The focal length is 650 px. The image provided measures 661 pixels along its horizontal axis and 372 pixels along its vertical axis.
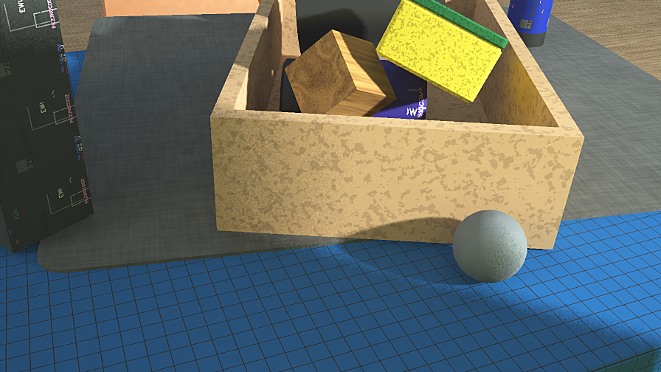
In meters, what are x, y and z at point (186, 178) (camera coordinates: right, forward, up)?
(-0.097, 0.433, 0.005)

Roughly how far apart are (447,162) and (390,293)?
78 mm

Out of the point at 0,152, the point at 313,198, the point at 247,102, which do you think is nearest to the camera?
the point at 0,152

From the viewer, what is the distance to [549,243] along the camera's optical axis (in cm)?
38.1

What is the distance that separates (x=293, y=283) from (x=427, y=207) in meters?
0.088

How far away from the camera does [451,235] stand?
381 mm

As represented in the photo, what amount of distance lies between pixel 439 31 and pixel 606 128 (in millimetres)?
235

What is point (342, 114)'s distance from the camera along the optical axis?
1.275 feet

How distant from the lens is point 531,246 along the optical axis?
383 mm

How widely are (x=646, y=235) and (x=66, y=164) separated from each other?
1.155 ft

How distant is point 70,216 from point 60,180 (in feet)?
0.084

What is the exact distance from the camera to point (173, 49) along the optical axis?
63.5 centimetres

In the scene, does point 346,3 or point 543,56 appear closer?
point 346,3

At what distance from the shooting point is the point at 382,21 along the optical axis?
0.484m

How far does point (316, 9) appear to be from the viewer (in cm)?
47.9

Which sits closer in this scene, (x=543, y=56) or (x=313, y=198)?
(x=313, y=198)

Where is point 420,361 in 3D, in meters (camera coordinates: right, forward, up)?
(0.043, 0.308, -0.083)

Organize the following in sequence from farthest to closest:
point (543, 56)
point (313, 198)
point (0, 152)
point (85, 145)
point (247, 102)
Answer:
1. point (543, 56)
2. point (85, 145)
3. point (247, 102)
4. point (313, 198)
5. point (0, 152)

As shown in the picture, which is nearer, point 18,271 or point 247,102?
point 18,271

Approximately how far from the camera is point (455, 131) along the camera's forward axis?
1.131ft

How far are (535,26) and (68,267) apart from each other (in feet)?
1.721

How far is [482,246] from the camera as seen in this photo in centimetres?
33.6

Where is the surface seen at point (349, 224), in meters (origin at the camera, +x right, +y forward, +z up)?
(0.011, 0.379, -0.023)
